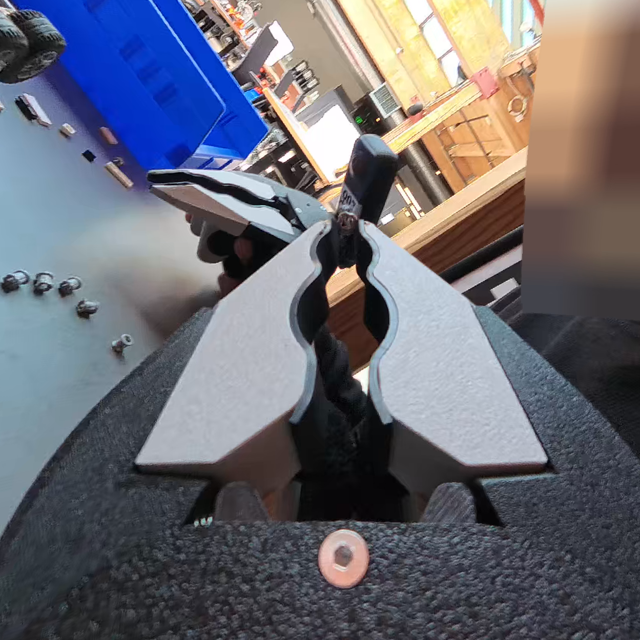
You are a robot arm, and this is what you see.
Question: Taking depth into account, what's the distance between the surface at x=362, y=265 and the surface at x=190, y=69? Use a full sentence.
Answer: The direct distance between the surface at x=362, y=265 and the surface at x=190, y=69 works out to 336 mm.

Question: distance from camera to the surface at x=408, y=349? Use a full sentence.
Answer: From the viewpoint of this photo, the surface at x=408, y=349 is 85 mm away.

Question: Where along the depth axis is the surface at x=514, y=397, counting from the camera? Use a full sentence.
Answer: The surface at x=514, y=397 appears at a camera distance of 75 mm.

